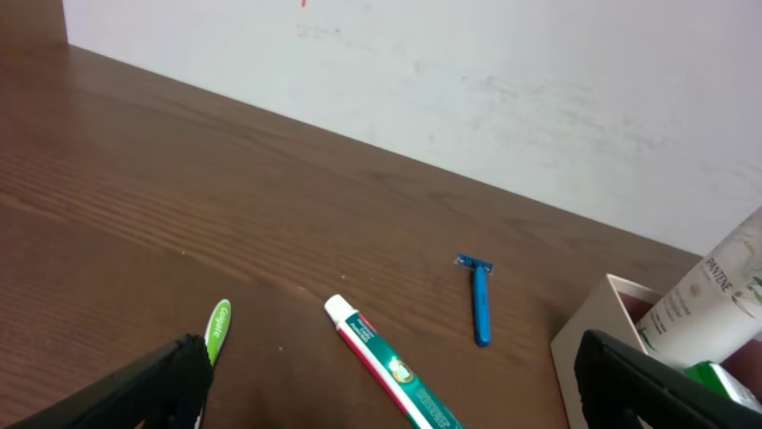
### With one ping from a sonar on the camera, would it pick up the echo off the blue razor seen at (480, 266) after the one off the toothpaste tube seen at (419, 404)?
yes

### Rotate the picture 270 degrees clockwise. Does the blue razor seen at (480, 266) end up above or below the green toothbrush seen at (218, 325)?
above

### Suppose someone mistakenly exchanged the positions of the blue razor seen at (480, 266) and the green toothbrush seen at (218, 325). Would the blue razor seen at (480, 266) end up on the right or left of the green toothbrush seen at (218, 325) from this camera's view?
left

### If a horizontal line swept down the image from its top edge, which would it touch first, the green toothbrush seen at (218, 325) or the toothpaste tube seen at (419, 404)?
the green toothbrush

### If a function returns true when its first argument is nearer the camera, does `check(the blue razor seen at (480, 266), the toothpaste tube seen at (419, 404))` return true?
no

